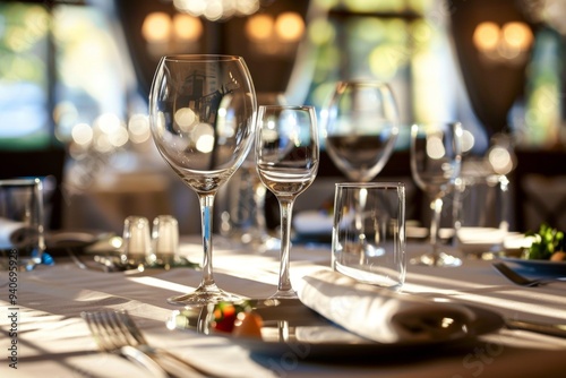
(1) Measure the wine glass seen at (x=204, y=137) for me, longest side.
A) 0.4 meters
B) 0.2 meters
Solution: B) 0.2 meters
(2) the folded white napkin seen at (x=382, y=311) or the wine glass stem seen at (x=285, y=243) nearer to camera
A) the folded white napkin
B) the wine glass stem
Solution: A) the folded white napkin
